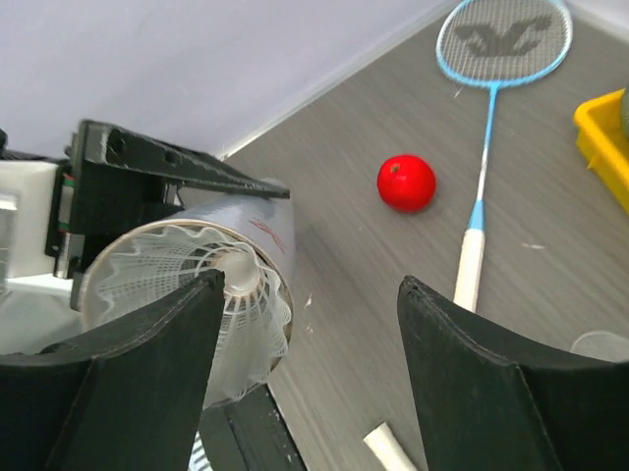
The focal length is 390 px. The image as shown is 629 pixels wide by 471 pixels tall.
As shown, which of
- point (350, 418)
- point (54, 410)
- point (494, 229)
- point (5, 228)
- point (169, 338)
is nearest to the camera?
point (54, 410)

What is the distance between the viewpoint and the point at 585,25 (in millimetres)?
596

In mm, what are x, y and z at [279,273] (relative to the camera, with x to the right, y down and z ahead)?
(-11, 12, 121)

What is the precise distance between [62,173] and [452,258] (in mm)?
429

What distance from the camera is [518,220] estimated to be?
49.0cm

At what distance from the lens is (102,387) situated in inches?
2.61

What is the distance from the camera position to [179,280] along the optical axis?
0.461 feet

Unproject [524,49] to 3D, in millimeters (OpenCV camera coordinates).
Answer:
(327, -292, 597)

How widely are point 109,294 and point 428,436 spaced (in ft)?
0.35

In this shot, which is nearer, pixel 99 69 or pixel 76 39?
pixel 76 39

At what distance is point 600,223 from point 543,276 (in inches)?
3.85

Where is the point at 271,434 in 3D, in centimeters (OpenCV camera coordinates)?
(-5.3, 23.9, 45.9)

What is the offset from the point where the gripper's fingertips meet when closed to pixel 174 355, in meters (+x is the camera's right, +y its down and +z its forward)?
(-0.034, 0.014, -0.049)

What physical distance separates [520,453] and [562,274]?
1.503 feet

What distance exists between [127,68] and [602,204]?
681 millimetres

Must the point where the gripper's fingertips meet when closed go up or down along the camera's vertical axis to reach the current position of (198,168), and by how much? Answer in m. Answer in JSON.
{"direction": "up", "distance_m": 0.058}

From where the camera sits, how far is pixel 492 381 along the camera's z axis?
7.1cm

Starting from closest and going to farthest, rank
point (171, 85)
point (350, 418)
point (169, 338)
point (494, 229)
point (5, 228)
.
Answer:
point (169, 338), point (5, 228), point (350, 418), point (494, 229), point (171, 85)

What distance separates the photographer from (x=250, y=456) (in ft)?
1.49

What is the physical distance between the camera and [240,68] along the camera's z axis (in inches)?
26.09

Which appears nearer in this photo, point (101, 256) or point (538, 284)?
point (101, 256)

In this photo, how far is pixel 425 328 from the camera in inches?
4.50

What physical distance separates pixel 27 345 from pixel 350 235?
559 mm

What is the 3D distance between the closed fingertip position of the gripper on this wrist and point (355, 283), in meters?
0.37

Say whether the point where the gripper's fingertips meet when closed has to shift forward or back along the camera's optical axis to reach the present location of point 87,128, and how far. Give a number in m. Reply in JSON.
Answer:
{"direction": "forward", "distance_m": 0.042}

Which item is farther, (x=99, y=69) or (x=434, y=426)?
(x=99, y=69)

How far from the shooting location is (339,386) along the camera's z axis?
46.3cm
